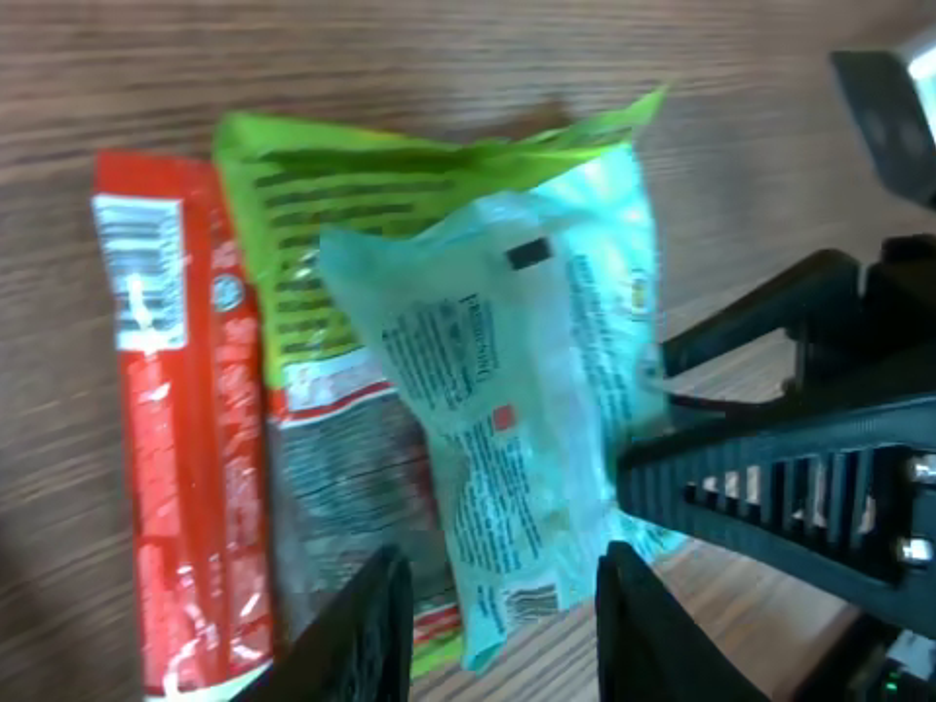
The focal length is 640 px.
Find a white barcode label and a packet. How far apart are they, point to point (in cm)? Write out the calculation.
White barcode label: at (137, 221), depth ≈ 13.4 cm
Packet: at (188, 328), depth ≈ 14.0 cm
Difference across the image ≈ 2.4 cm
Depth difference = 14.0 - 13.4 = 0.6 cm
Total distance = √(difference across the image² + depth difference²) = √(2.4² + 0.6²) = 2.5 cm
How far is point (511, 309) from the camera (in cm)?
14.4
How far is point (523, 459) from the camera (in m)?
0.152
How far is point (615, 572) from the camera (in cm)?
8.2
